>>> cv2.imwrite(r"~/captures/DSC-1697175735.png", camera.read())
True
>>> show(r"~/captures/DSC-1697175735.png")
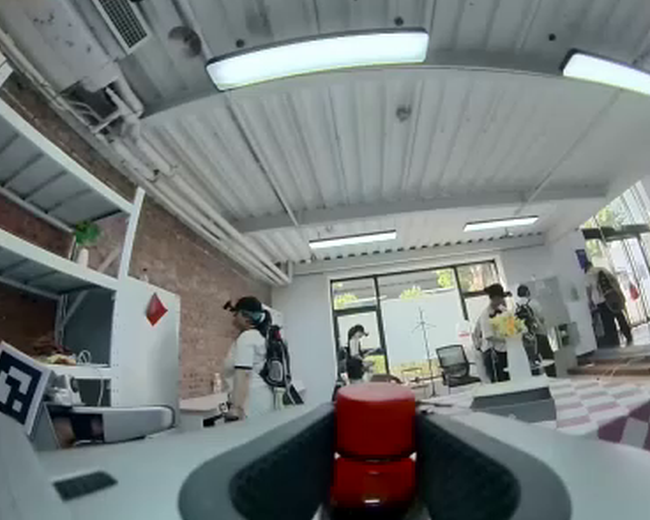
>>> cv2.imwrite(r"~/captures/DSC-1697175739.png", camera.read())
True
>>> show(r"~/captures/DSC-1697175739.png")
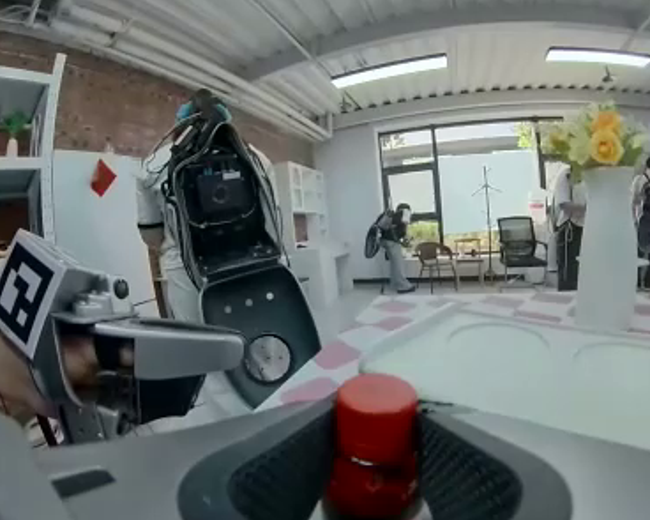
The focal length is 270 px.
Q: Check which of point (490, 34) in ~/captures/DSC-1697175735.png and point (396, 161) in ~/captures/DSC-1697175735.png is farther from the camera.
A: Point (396, 161) in ~/captures/DSC-1697175735.png.
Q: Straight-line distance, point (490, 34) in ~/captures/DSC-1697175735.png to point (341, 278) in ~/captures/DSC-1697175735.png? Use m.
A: ~4.30 meters.
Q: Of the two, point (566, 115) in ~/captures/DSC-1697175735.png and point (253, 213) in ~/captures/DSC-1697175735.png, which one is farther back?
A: Point (253, 213) in ~/captures/DSC-1697175735.png.
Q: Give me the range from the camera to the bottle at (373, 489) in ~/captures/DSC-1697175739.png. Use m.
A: ~0.08 meters.
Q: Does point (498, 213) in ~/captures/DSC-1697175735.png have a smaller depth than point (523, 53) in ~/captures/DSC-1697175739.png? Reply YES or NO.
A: NO.
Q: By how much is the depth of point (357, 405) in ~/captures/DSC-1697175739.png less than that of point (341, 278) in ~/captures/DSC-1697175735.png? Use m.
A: 4.99 meters.
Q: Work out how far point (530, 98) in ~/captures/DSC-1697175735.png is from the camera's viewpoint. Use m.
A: ~1.78 meters.
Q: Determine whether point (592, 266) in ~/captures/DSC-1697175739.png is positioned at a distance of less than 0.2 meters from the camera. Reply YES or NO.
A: NO.
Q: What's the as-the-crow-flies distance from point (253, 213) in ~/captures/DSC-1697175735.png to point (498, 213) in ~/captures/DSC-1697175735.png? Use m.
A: ~3.94 meters.
